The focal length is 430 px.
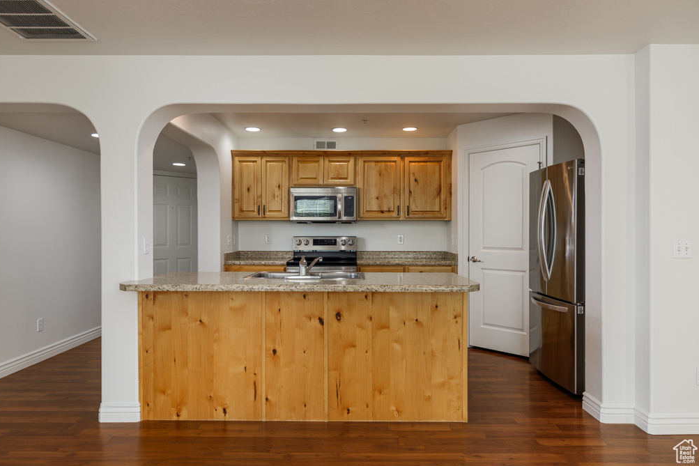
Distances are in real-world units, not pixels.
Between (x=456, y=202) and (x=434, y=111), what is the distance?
193 centimetres

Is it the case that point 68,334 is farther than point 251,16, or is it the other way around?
point 68,334

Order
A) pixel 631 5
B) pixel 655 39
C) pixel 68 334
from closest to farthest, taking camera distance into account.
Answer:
1. pixel 631 5
2. pixel 655 39
3. pixel 68 334

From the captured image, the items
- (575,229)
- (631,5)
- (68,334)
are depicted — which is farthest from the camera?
(68,334)

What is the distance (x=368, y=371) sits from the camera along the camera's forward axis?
2773 millimetres

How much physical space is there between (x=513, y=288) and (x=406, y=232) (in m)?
1.57

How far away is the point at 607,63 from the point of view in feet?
9.09

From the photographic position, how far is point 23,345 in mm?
4048

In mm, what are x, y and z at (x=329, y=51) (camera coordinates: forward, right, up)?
(2722, -129, 1155)

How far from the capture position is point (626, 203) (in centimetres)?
278

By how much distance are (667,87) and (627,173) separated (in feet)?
1.82

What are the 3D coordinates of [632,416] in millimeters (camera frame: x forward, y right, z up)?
(2764, 1820, -1184)

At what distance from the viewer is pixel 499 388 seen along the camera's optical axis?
11.1 feet

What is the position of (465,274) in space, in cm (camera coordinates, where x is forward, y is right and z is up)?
(468, 126, -45)

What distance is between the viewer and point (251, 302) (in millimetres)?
2789

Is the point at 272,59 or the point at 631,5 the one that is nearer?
the point at 631,5

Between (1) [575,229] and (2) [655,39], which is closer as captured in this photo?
(2) [655,39]

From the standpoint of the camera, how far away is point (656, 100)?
2639 mm

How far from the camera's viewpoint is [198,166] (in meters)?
4.61

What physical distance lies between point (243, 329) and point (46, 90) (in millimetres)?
2019

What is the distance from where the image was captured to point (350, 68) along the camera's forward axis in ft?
9.13

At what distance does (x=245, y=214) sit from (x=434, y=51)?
10.3ft

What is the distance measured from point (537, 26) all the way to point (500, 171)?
7.01 feet
